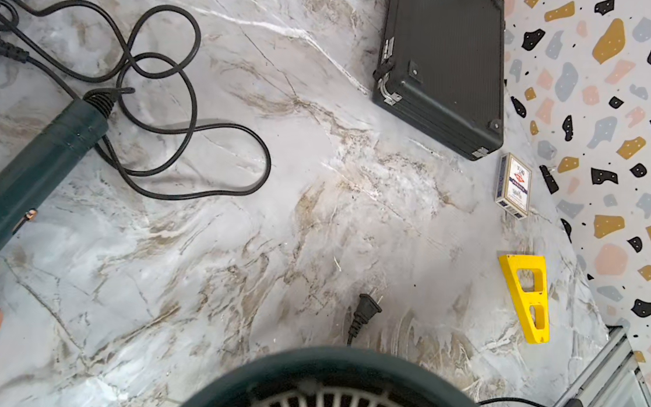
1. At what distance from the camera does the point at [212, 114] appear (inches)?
It's roughly 17in from the lens.
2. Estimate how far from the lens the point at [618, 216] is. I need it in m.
Looks like 0.70m.
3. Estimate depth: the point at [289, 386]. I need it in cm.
About 8cm.
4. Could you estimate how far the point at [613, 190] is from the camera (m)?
Around 0.70m.
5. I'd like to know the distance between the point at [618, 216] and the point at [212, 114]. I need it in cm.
My estimate is 71cm.
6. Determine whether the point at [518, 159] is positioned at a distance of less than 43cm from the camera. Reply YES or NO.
NO
